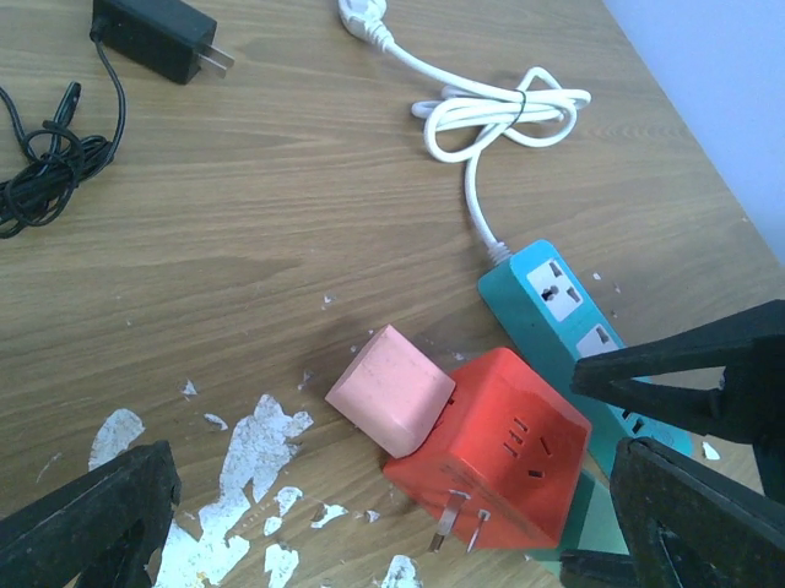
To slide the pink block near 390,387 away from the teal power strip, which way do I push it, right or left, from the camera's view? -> left
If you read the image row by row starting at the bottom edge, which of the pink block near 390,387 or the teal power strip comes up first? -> the pink block
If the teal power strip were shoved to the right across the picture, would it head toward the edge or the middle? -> the edge
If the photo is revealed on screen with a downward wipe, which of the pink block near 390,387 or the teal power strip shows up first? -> the teal power strip
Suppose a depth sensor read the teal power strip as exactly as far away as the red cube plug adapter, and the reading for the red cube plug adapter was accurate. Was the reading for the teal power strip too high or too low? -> too low
